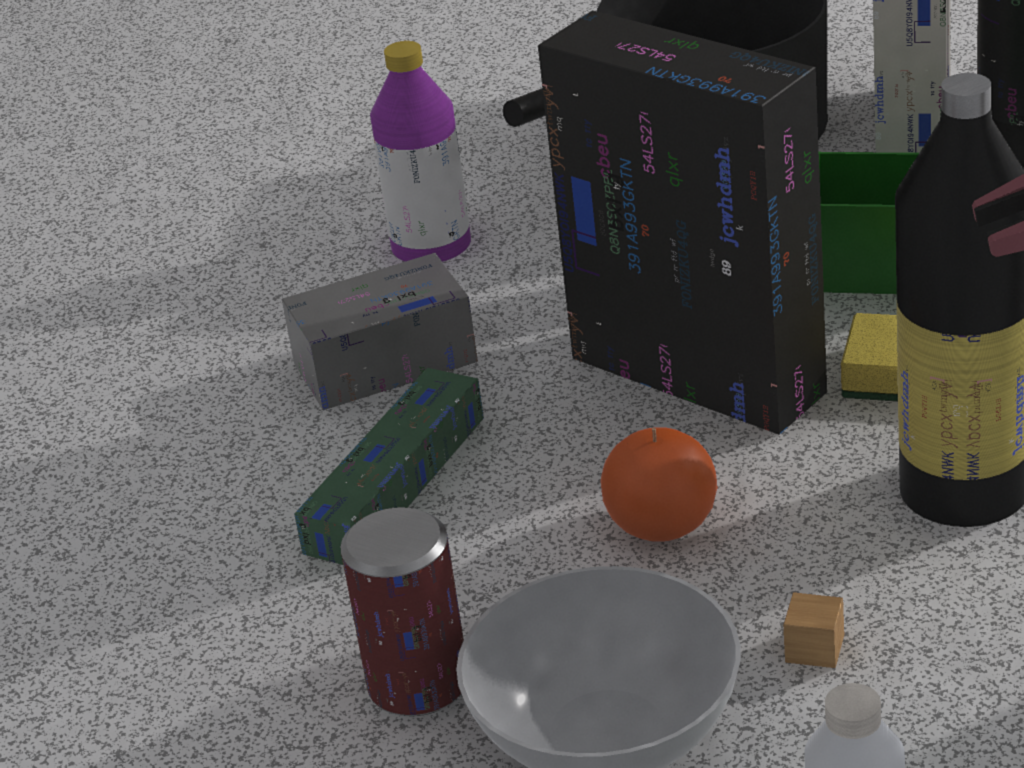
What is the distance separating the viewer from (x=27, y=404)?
1791 millimetres

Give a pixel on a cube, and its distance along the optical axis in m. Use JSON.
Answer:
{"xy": [813, 630], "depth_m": 1.428}

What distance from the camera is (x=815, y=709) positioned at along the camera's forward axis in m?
1.413

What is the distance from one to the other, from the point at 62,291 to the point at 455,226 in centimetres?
33.8

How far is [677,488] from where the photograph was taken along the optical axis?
1.520 metres

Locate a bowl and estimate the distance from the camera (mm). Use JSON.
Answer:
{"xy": [600, 669], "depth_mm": 1451}

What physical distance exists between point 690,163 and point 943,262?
0.711 feet

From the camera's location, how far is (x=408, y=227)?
1.883 meters

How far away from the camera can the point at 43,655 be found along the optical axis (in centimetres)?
153.6

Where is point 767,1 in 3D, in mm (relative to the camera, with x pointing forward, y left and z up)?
(2065, -231, 345)

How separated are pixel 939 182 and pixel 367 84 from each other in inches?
34.79

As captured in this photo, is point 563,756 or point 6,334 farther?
point 6,334

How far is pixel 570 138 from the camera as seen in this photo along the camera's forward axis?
1636mm

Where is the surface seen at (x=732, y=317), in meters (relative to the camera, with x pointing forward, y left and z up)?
(1.620, -0.156, 0.047)

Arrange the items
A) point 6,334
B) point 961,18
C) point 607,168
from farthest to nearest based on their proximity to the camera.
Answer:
point 961,18, point 6,334, point 607,168

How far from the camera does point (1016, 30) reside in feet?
6.092

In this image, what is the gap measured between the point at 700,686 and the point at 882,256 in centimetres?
48.9

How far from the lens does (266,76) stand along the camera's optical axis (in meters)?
2.223

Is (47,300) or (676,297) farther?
(47,300)
